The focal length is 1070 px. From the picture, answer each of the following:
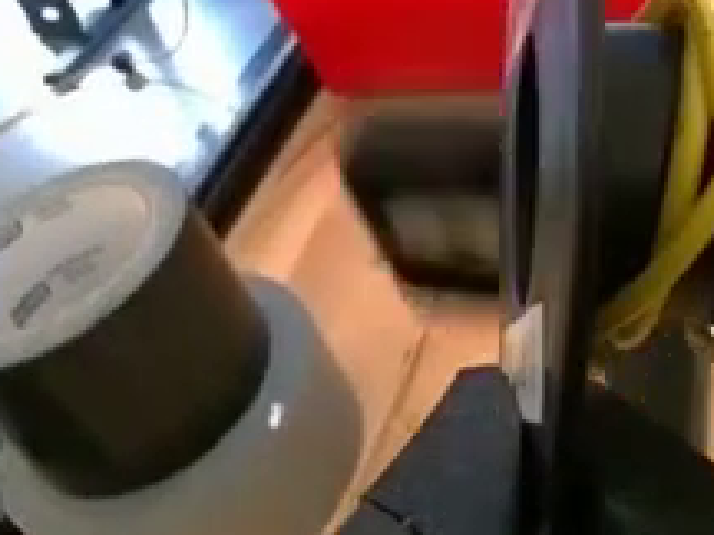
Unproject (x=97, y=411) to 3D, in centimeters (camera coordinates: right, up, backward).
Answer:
(-8.8, -4.9, -36.8)

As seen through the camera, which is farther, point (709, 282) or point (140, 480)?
point (140, 480)

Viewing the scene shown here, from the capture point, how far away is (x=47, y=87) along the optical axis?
300.0 cm

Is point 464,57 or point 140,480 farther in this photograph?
point 464,57

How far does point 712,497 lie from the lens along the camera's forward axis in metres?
0.074

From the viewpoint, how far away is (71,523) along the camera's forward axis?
393mm

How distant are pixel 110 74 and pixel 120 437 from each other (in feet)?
8.739

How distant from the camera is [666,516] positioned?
71 millimetres

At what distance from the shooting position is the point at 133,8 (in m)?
3.079

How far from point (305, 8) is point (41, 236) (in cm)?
24.9

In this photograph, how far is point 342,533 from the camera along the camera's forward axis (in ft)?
0.232

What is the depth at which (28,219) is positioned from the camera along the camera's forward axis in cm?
42.0

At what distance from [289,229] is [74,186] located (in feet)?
0.540

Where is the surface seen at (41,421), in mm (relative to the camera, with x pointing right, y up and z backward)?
(-107, -52, -370)

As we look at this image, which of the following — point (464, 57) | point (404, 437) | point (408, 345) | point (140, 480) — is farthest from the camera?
point (464, 57)

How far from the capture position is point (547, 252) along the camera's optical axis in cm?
9.0

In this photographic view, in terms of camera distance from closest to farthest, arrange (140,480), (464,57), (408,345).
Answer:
(140,480), (408,345), (464,57)

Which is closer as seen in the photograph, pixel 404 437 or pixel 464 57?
pixel 404 437

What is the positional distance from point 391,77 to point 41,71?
106.02 inches

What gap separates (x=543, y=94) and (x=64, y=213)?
0.349 meters

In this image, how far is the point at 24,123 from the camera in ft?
9.363

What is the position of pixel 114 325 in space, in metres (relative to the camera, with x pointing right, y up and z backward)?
(-0.079, -0.019, -0.353)

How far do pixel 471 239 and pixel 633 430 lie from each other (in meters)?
0.120
